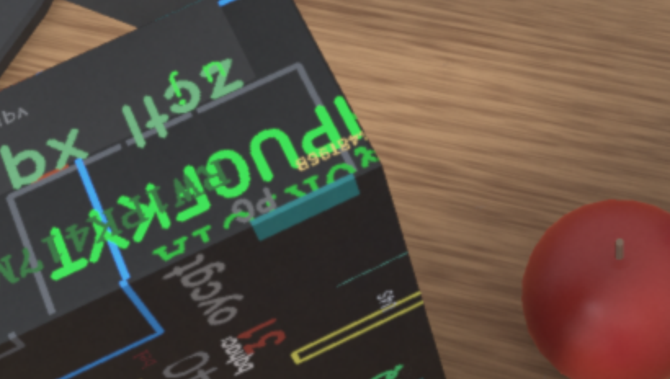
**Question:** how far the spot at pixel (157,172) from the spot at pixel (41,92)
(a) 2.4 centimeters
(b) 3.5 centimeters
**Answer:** (b) 3.5 centimeters

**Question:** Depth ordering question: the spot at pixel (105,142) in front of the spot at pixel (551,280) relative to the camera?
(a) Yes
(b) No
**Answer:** (a) Yes

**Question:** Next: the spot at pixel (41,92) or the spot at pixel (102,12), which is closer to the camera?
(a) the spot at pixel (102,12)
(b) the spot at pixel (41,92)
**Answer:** (b) the spot at pixel (41,92)

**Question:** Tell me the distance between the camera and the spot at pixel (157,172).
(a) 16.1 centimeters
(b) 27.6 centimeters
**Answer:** (b) 27.6 centimeters

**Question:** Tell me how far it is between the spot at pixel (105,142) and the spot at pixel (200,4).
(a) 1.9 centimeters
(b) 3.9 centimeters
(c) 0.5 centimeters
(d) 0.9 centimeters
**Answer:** (b) 3.9 centimeters

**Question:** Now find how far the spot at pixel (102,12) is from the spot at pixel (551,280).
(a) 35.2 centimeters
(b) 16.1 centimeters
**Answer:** (b) 16.1 centimeters

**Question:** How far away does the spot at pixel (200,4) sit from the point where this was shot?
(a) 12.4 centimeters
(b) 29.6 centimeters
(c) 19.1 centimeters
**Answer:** (b) 29.6 centimeters

